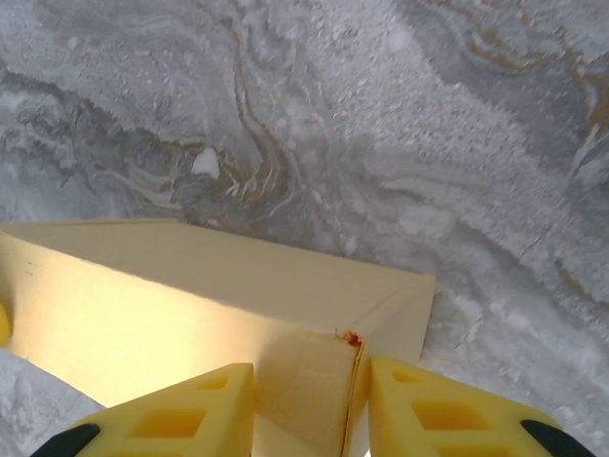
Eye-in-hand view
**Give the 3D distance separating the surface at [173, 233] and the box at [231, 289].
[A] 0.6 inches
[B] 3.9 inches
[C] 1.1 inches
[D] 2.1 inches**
B

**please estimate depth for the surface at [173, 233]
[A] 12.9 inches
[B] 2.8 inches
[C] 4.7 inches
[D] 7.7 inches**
D

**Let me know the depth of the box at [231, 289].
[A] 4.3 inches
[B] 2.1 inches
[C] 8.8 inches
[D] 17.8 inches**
A

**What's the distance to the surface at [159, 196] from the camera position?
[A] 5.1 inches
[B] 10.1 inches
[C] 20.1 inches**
B

